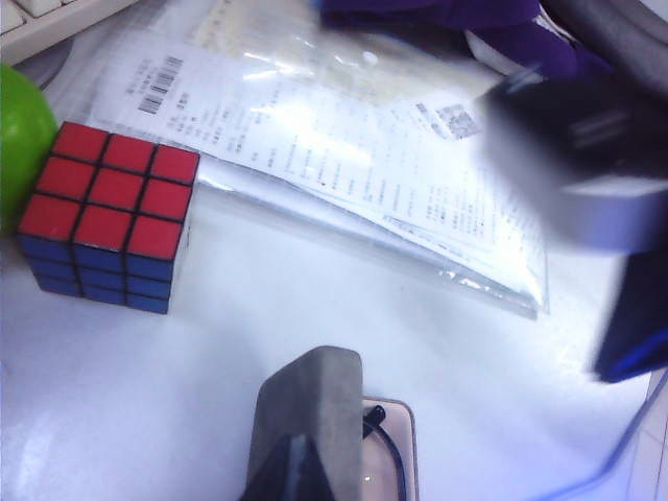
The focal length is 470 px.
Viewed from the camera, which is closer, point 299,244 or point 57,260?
point 57,260

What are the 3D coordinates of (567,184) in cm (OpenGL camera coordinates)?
(6.2, 1.9, -13.1)

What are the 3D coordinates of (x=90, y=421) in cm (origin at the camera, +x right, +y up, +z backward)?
(-10.9, -7.3, -20.5)

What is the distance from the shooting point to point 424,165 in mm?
326

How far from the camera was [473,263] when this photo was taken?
1.000ft

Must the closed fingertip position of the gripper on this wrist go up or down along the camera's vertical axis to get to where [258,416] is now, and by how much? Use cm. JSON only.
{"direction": "down", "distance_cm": 3.4}

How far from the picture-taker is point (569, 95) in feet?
0.446

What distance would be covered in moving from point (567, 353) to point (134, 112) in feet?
0.998

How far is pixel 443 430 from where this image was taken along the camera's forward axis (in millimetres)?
255

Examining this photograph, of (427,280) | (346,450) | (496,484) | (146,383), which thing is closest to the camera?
(346,450)

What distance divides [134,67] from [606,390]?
0.356m

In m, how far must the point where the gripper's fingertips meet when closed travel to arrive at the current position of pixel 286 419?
0.086

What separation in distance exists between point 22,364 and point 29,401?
17 mm

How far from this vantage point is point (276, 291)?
0.852 feet

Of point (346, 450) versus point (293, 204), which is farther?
point (293, 204)

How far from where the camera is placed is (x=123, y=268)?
196 millimetres

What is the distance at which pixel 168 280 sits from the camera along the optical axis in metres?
0.203

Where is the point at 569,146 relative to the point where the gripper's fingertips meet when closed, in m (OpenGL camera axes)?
(0.069, 0.066, -0.030)

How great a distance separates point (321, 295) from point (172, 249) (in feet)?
0.324

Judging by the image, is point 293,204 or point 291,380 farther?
point 293,204

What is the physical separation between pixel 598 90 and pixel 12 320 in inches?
9.72

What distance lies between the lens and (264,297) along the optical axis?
25.6cm

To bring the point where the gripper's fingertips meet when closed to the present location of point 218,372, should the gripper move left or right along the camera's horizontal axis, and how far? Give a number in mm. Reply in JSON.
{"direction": "left", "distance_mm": 51}

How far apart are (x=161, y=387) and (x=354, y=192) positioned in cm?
15.6

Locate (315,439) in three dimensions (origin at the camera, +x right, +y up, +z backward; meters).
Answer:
(-0.009, -0.060, -0.151)

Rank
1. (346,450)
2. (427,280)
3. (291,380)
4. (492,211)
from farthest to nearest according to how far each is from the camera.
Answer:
(492,211)
(427,280)
(291,380)
(346,450)

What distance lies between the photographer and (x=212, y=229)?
0.265 m
